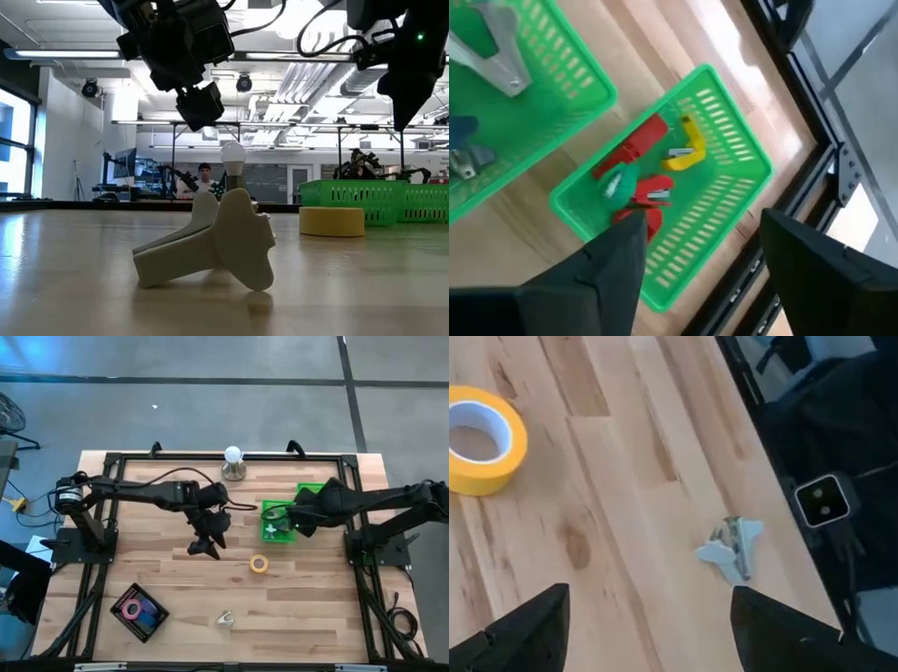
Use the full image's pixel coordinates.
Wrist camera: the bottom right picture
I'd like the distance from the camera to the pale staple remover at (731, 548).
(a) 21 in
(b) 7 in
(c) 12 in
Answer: (c)
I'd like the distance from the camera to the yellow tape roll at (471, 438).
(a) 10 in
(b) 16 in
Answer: (a)
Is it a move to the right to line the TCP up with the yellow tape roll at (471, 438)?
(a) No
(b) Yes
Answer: (a)
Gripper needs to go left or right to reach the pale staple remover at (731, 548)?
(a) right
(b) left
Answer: (a)
